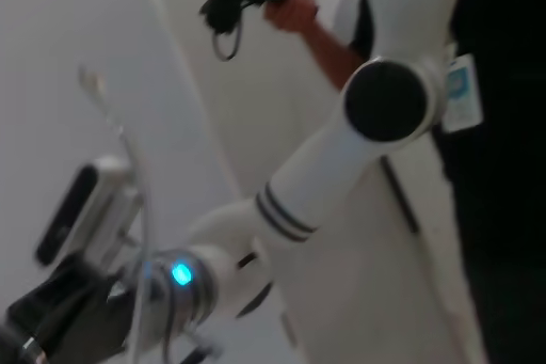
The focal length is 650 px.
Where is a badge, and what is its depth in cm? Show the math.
Location: (464, 91)
Opposite edges: (462, 56), (462, 129)
Apparent size = 129 − 56 = 73 px
Real size ≈ 10.9 cm
Distance = focal length × real size ÷ apparent size = 650 × 10.9 ÷ 73 = 97.1 cm
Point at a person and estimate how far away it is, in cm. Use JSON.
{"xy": [508, 128], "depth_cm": 92.4}
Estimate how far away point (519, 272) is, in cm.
93.3
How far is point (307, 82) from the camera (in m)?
1.953
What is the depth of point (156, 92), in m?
0.870
